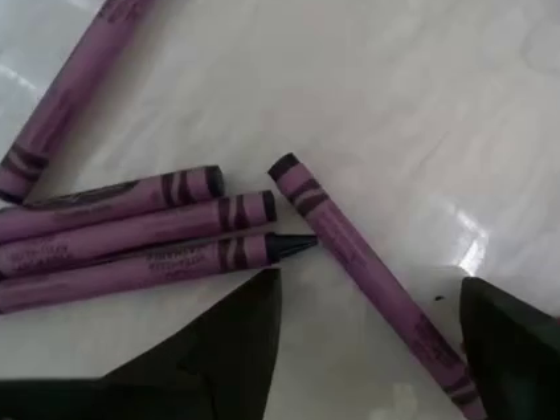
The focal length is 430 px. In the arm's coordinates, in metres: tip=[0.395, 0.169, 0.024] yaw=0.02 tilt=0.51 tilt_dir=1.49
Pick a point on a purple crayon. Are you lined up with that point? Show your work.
Purple crayon: pixel (371, 281)
Going straight down, the gripper lands at: (368, 296)
Error right in the image ≈ 0.001 m
Error up in the image ≈ 0.004 m
Image right, in the arm's axes = (cos(yaw), sin(yaw)) = (cos(0.02), sin(0.02)) = (1.000, 0.020)
Image up, in the arm's axes = (-sin(yaw), cos(yaw)) = (-0.020, 1.000)
Move = error right · image right + error up · image up = 0.001 · (1.000, 0.020) + 0.004 · (-0.020, 1.000) = (0.001, 0.004) m
New position = tip + move = (0.395, 0.169) + (0.001, 0.004) = (0.396, 0.173) m
Length of the move = √(0.001² + 0.004²) = 0.004 m
Lined up (within 0.02 m)? 0.004 < 0.02, so yes
